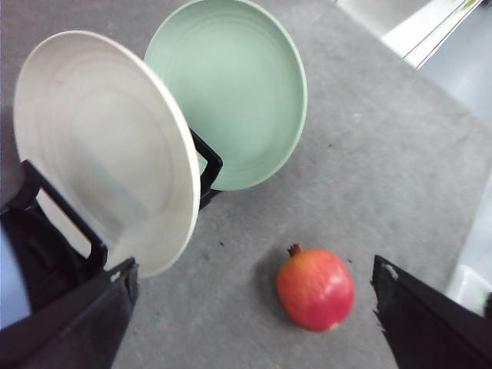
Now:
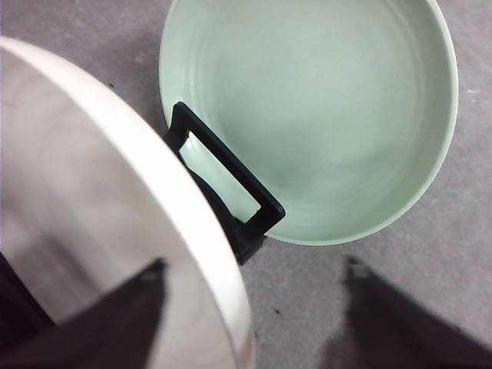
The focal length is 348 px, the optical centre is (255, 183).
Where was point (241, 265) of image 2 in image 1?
hidden
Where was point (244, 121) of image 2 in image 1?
[197, 114]
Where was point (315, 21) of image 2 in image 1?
[236, 50]
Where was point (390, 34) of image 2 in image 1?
[275, 55]
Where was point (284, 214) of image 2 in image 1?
[222, 164]
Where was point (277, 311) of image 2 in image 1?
[221, 243]
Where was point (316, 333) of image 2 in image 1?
[249, 258]
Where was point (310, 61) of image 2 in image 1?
[235, 73]
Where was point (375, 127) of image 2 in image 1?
[273, 108]
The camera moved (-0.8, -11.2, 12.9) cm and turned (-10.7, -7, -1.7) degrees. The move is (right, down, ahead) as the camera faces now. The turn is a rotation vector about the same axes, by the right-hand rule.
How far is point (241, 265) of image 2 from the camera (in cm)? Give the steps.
In image 1: hidden, so can't triangulate
Depth ≈ 29.2 cm
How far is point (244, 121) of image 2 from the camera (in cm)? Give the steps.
In image 1: (197, 114)
Lens distortion: small
With the camera's turn undone = (197, 114) rotated by (10.7, 7, 1.7) degrees = (241, 43)
Disparity in y = 43 − 121 = -78 px
Pixels from centre = 43 − 183 = -140 px
Depth = (focal length × move down − pixels from centre × move ahead) / disparity = (348 × (-11.2) − (-140) × 12.9) / (-78) = (-3897.6 − (-1806)) / (-78) = -2091.6 / (-78) = 26.8 cm
